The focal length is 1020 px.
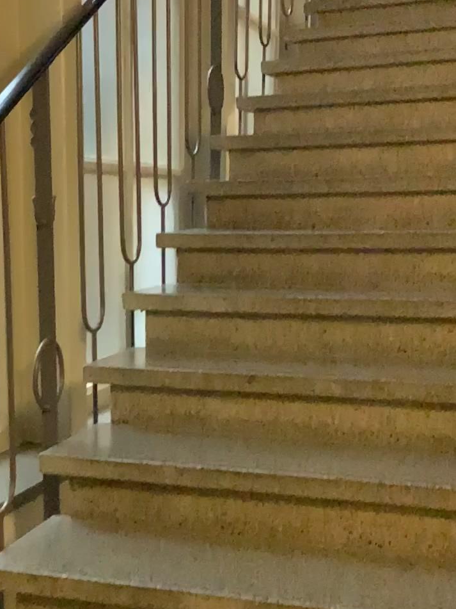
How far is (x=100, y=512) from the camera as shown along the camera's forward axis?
7.71 feet

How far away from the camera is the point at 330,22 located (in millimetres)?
4704

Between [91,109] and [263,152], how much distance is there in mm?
801

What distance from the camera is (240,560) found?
7.10 ft

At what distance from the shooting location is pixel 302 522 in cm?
225

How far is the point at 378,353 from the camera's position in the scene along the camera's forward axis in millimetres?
2679

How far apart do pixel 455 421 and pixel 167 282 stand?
3.38 feet

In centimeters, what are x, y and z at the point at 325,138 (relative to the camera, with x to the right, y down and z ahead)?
(36, -61, 383)

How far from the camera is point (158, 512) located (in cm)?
233

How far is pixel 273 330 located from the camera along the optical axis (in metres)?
2.82

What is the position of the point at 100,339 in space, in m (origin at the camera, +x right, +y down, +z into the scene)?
(-0.39, 0.11, 3.10)

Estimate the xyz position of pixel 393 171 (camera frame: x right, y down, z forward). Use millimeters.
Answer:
(557, -448, 3536)

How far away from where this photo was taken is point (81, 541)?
2.28 m

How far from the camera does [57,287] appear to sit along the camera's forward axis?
9.01 ft
